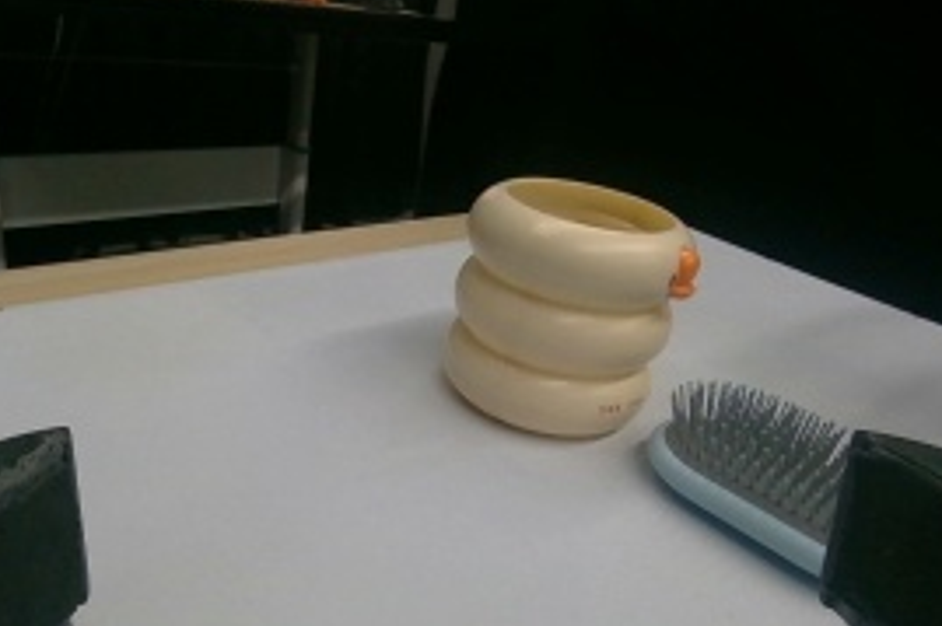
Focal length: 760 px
What is the distance between the camera and the cup at (569,306)?
approximately 323 millimetres
Find the true width of the cup at (569,306).
approximately 98 millimetres
